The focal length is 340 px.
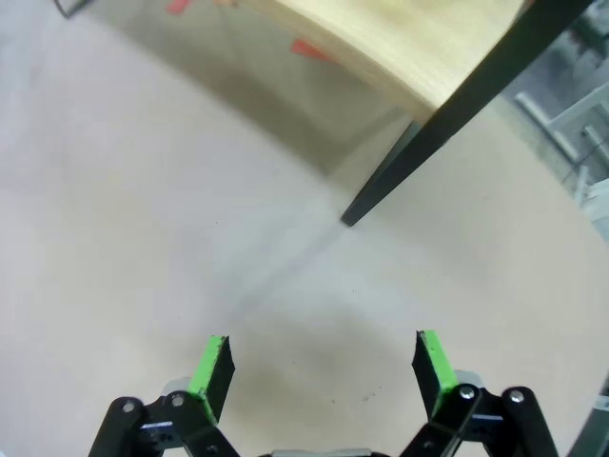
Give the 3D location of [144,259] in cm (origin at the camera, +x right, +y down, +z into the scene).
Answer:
(-12.8, 1.7, 25.2)

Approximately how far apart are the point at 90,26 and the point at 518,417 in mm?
472

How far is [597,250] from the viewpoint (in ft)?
1.020

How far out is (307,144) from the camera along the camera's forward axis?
284mm

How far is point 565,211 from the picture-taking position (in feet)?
1.022

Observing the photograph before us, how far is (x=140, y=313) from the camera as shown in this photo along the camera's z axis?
245 mm

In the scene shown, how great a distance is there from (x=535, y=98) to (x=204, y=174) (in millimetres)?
1701

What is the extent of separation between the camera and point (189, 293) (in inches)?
9.93

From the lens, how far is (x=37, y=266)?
0.778 ft

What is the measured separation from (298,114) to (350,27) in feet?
0.568

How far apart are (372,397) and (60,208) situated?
31.4 cm

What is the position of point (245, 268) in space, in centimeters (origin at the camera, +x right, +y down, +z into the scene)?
(-4.6, 2.3, 26.1)

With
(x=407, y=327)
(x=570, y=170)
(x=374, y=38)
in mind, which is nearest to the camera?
(x=374, y=38)

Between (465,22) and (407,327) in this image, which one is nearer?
(465,22)

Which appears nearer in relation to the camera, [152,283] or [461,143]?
[152,283]

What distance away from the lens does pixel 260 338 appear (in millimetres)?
253

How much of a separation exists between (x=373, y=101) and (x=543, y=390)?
0.348 meters

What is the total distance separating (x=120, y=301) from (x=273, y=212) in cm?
14.4

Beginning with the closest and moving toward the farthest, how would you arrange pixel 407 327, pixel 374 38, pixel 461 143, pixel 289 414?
pixel 374 38 → pixel 289 414 → pixel 407 327 → pixel 461 143

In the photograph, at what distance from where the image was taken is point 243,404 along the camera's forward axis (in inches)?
9.55

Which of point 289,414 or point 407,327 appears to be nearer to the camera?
point 289,414

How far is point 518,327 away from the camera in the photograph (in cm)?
28.1

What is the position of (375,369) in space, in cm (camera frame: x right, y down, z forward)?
(5.7, 10.7, 25.9)
